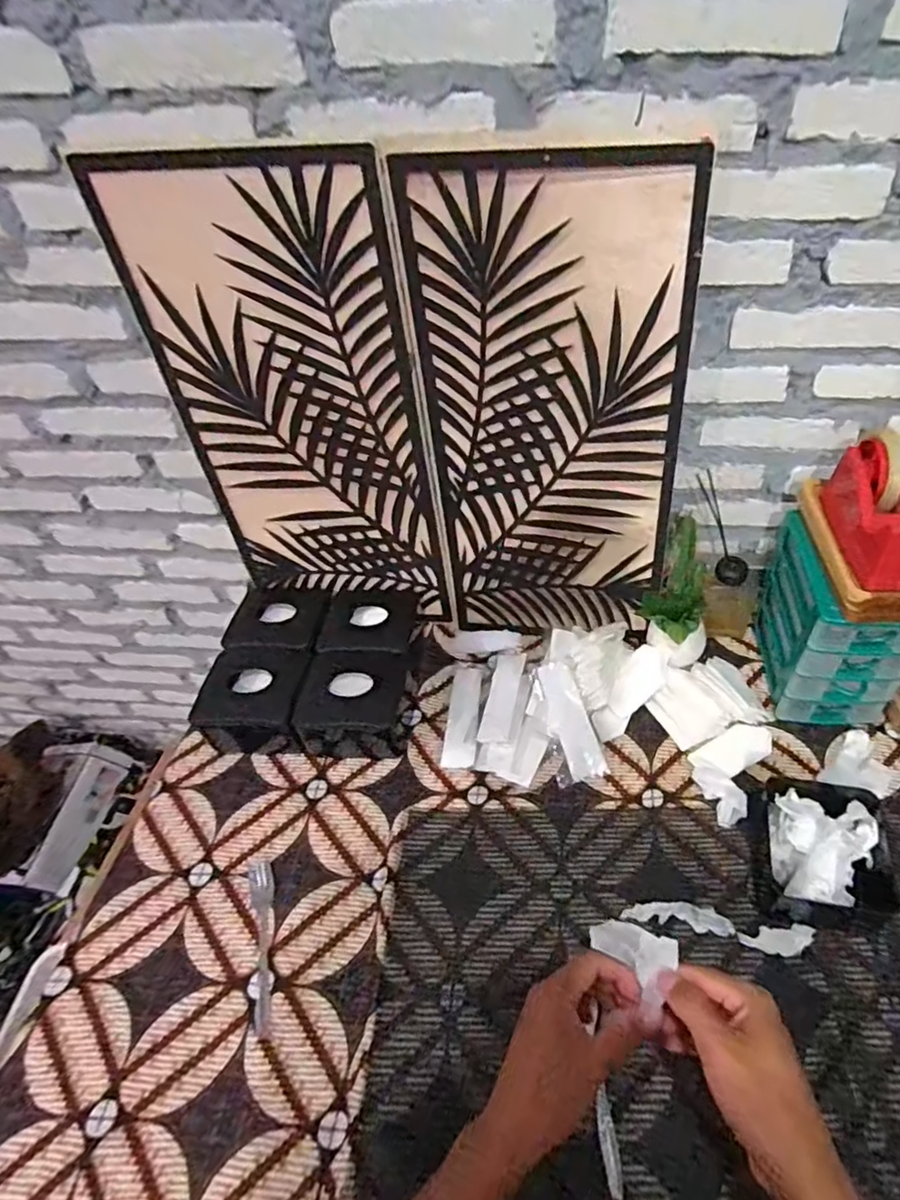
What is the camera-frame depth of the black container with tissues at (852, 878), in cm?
64.1
